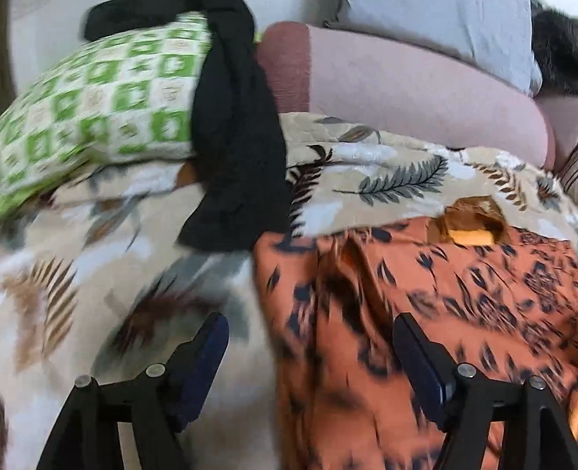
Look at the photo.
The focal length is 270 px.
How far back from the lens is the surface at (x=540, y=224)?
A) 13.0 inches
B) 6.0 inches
A) 13.0 inches
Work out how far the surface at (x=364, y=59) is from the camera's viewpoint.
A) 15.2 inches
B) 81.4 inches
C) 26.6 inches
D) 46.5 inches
A) 15.2 inches
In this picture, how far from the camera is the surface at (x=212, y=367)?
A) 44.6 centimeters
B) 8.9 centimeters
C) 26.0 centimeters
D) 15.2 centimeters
B) 8.9 centimeters
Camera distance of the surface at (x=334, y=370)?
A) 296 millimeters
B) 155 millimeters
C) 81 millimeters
B) 155 millimeters
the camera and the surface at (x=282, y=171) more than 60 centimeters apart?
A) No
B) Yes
A) No
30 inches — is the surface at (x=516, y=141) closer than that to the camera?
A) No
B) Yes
B) Yes
